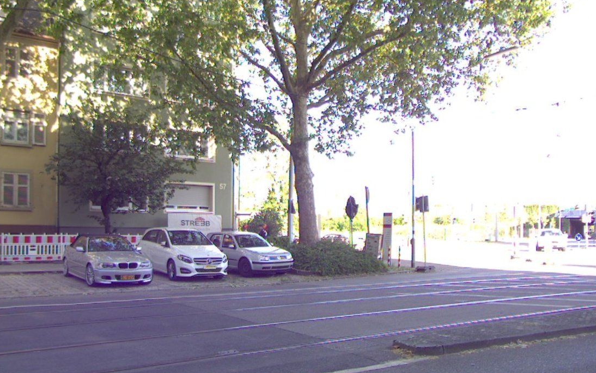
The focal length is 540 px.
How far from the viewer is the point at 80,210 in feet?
85.0

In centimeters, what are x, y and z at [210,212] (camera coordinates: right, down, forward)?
(-490, 140, 2961)

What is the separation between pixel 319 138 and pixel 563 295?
1498 cm

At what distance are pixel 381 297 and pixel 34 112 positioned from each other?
2108 cm

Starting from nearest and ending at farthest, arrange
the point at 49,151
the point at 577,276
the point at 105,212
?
the point at 577,276
the point at 49,151
the point at 105,212

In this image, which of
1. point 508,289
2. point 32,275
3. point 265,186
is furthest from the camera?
point 265,186

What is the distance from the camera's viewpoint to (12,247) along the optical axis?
18678mm

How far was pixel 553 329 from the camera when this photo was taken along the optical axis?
774cm

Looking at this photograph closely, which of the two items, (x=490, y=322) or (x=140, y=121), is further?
(x=140, y=121)

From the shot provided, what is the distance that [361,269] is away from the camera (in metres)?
19.6

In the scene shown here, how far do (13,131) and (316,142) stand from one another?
14.5 meters

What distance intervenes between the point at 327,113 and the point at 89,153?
39.3 feet

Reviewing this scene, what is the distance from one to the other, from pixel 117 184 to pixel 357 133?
11383mm

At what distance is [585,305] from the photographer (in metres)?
9.52

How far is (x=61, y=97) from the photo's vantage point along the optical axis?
25718mm

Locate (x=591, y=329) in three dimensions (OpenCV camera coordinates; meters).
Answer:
(4.21, 1.99, 8.02)

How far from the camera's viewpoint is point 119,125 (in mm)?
24881

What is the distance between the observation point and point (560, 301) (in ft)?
36.1

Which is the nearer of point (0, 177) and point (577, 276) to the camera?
point (577, 276)

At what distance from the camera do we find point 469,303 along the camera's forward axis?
34.0 ft

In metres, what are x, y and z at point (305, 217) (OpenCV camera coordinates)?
(0.28, 1.17, 20.98)

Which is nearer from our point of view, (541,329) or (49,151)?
(541,329)

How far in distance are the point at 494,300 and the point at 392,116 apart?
15.5m
